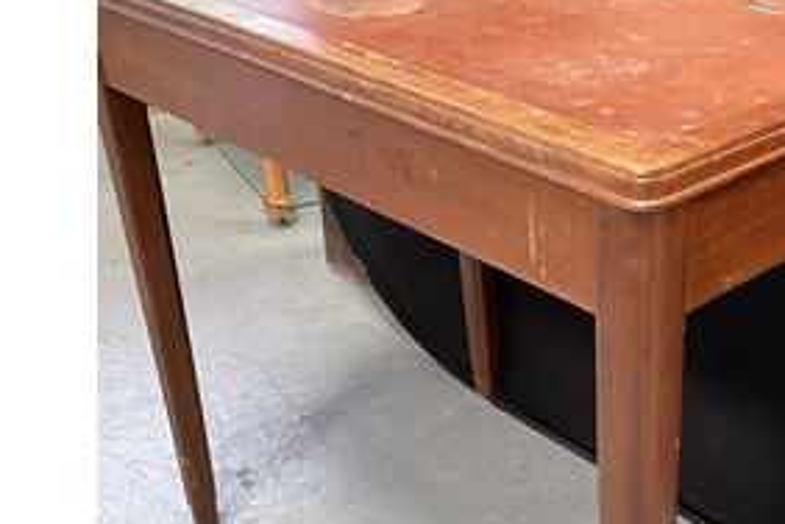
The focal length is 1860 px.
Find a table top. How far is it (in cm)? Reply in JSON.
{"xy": [560, 40], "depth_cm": 203.0}
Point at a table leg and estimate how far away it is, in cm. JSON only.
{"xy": [636, 519], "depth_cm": 192.2}
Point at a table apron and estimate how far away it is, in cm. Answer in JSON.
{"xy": [363, 160], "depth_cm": 203.3}
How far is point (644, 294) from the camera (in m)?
1.78
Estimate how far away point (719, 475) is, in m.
2.83
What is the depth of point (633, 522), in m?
1.92
